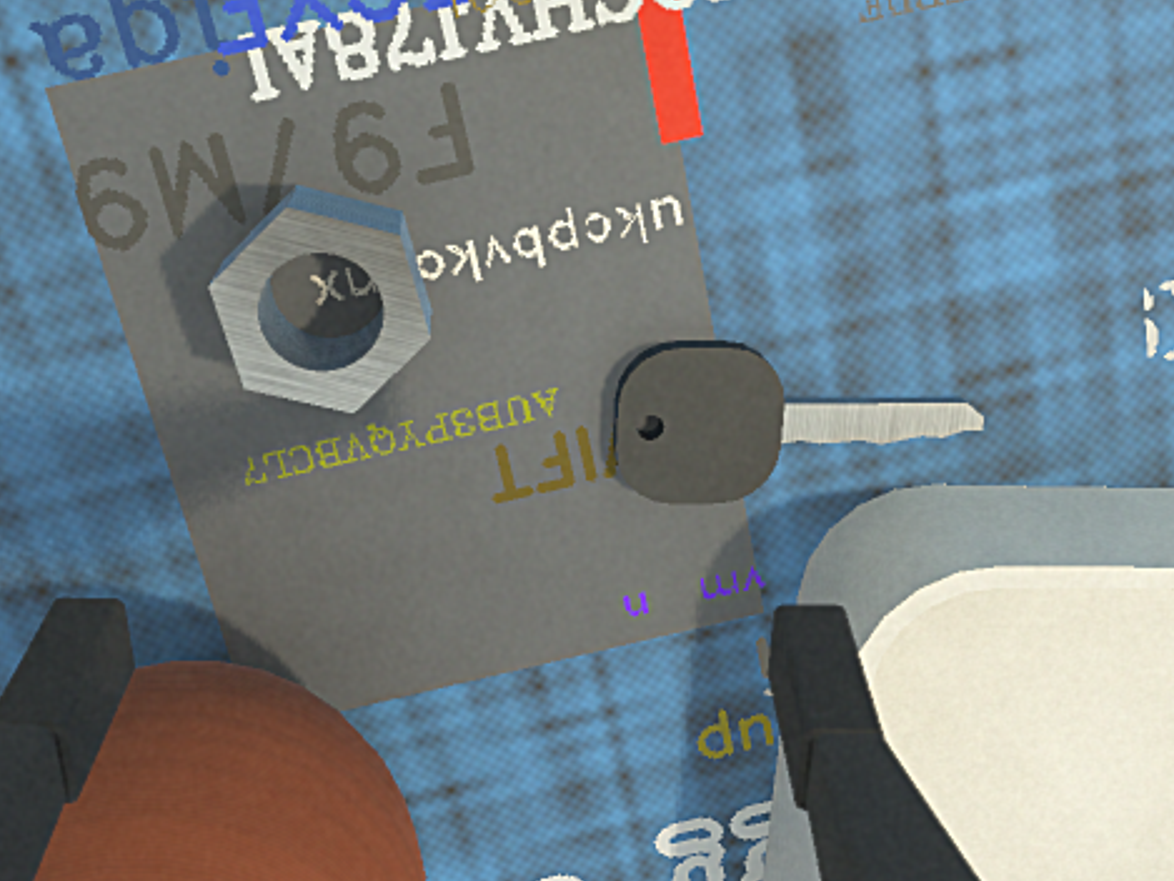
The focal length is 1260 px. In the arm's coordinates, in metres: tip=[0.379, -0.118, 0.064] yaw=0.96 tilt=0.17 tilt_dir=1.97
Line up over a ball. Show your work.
Ball: at (229, 837)
Where the gripper would land: (446, 392)
Offset right in the image ≈ -0.026 m
Offset up in the image ≈ -0.034 m
Image right, in the arm's axes = (cos(yaw), sin(yaw)) = (cos(0.96), sin(0.96)) = (0.574, 0.819)
Image up, in the arm's axes = (-sin(yaw), cos(yaw)) = (-0.819, 0.574)
Move = offset right × image right + offset up × image up = -0.026 × (0.574, 0.819) + (-0.034) × (-0.819, 0.574) = (0.013, -0.041) m
Target = tip + move = (0.379, -0.118) + (0.013, -0.041) = (0.392, -0.159) m
Distance to move = √(0.013² + (-0.041)²) = 0.043 m
Lined up to begin with (within 0.02 m)? 0.043 ≥ 0.02, so no
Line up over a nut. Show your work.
Nut: at (296, 351)
Where the gripper would land: (446, 392)
Offset right in the image ≈ -0.020 m
Offset up in the image ≈ 0.010 m
Image right, in the arm's axes = (cos(yaw), sin(yaw)) = (cos(0.96), sin(0.96)) = (0.574, 0.819)
Image up, in the arm's axes = (-sin(yaw), cos(yaw)) = (-0.819, 0.574)
Move = offset right × image right + offset up × image up = -0.020 × (0.574, 0.819) + 0.010 × (-0.819, 0.574) = (-0.020, -0.011) m
Target = tip + move = (0.379, -0.118) + (-0.020, -0.011) = (0.359, -0.129) m
Distance to move = √((-0.020)² + (-0.011)²) = 0.023 m
Lined up to begin with (within 0.02 m)? 0.023 ≥ 0.02, so no
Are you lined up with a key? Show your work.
Key: at (744, 421)
Where the gripper would land: (446, 392)
Offset right in the image ≈ 0.044 m
Offset up in the image ≈ -0.005 m
Image right, in the arm's axes = (cos(yaw), sin(yaw)) = (cos(0.96), sin(0.96)) = (0.574, 0.819)
Image up, in the arm's axes = (-sin(yaw), cos(yaw)) = (-0.819, 0.574)
Move = offset right × image right + offset up × image up = 0.044 × (0.574, 0.819) + (-0.005) × (-0.819, 0.574) = (0.029, 0.033) m
Target = tip + move = (0.379, -0.118) + (0.029, 0.033) = (0.408, -0.085) m
Distance to move = √(0.029² + 0.033²) = 0.044 m
Lined up (within 0.02 m)? 0.044 ≥ 0.02, so no
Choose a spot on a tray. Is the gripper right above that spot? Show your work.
Tray: at (1055, 712)
Where the gripper would land: (446, 392)
Offset right in the image ≈ 0.099 m
Offset up in the image ≈ -0.058 m
Image right, in the arm's axes = (cos(yaw), sin(yaw)) = (cos(0.96), sin(0.96)) = (0.574, 0.819)
Image up, in the arm's axes = (-sin(yaw), cos(yaw)) = (-0.819, 0.574)
Move = offset right × image right + offset up × image up = 0.099 × (0.574, 0.819) + (-0.058) × (-0.819, 0.574) = (0.104, 0.048) m
Target = tip + move = (0.379, -0.118) + (0.104, 0.048) = (0.483, -0.070) m
Distance to move = √(0.104² + 0.048²) = 0.115 m
Lined up (within 0.02 m)? 0.115 ≥ 0.02, so no
